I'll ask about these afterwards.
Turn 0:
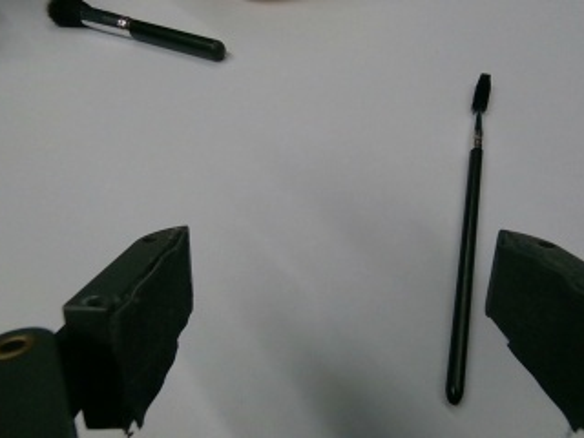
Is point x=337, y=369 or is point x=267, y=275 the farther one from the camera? point x=267, y=275
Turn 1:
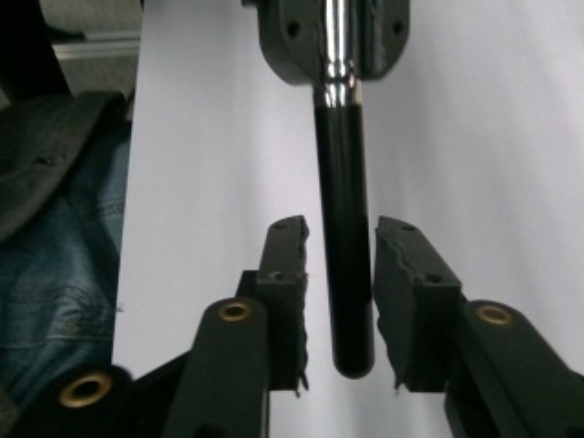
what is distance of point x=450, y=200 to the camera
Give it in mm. 186 mm
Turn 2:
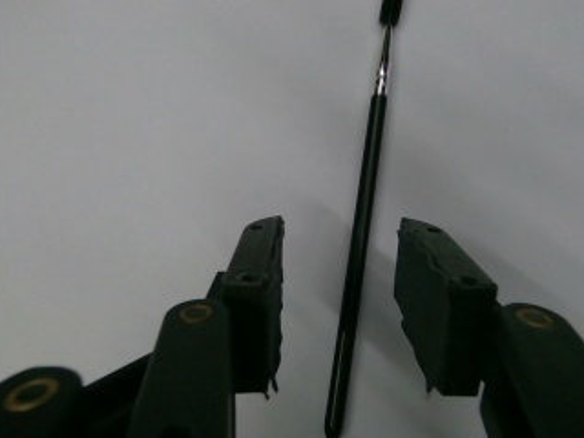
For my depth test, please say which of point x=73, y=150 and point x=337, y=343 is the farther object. point x=73, y=150
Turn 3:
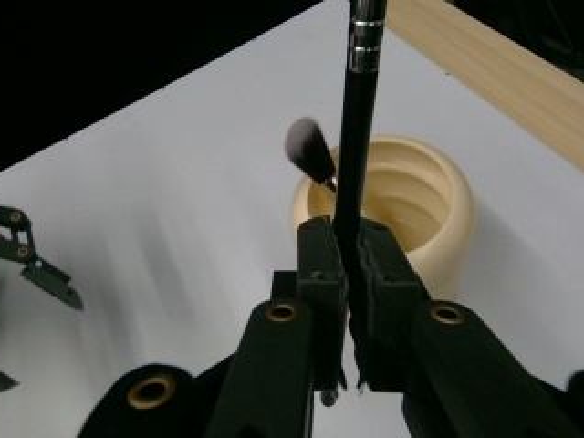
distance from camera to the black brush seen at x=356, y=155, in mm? 85 mm
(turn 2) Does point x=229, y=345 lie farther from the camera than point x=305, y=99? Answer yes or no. no
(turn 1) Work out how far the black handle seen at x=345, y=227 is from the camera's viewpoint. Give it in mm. 86 mm
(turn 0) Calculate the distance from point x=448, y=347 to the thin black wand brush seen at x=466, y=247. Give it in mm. 42 mm
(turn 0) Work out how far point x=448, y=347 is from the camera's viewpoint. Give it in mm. 137 mm
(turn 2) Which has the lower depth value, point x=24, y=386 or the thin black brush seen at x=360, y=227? point x=24, y=386
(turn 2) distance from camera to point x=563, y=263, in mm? 120 mm
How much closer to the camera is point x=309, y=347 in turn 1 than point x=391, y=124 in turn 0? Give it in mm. 42 mm
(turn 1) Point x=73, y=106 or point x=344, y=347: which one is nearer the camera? point x=344, y=347
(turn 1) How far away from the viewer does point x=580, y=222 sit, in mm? 179 mm
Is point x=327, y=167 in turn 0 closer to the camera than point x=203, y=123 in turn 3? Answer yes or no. yes
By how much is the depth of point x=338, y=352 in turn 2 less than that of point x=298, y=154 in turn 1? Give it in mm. 75 mm
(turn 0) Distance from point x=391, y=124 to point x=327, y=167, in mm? 43 mm
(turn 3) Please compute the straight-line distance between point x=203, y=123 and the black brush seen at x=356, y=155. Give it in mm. 375 mm
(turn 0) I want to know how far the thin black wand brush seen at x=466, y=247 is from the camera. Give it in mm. 157 mm
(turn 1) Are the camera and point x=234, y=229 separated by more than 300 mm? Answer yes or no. no
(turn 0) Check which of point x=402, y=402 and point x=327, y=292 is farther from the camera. point x=327, y=292
